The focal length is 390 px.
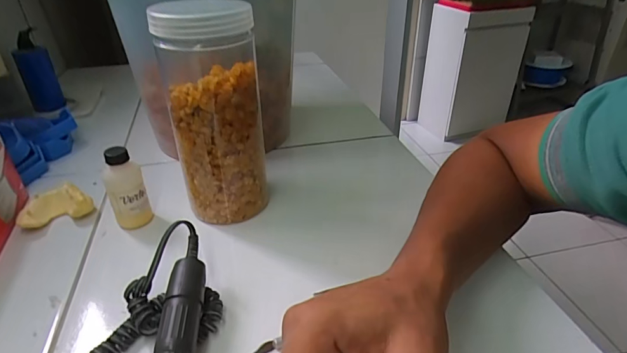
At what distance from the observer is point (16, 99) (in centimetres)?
59.8

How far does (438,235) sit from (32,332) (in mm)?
327

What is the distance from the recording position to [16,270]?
36.4 cm

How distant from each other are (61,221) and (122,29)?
0.233m

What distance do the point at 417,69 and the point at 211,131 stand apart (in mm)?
2662

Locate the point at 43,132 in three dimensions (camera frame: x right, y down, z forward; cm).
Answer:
(-36.6, -6.0, 53.0)

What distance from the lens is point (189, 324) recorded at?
0.276m

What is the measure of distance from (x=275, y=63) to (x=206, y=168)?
210mm

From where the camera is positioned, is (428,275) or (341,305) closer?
(341,305)

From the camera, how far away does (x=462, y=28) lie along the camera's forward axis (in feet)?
7.469

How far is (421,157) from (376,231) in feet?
6.164

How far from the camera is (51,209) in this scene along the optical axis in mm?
432

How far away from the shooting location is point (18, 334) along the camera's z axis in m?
0.308

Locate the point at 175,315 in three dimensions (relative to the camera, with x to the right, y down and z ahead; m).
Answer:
(-0.097, 0.098, 0.275)

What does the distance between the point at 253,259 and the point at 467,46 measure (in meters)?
2.084

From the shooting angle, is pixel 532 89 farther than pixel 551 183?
Yes

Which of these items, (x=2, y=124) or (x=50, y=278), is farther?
(x=2, y=124)

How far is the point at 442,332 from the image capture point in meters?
0.219

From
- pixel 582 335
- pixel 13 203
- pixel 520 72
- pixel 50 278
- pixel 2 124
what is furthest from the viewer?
pixel 520 72

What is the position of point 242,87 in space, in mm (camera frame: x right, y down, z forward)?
(-65, -81, 354)

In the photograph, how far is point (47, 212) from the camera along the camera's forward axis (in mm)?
425

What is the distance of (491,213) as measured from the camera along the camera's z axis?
33.6cm

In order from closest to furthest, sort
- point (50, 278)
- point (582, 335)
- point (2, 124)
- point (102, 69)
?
point (582, 335) < point (50, 278) < point (2, 124) < point (102, 69)
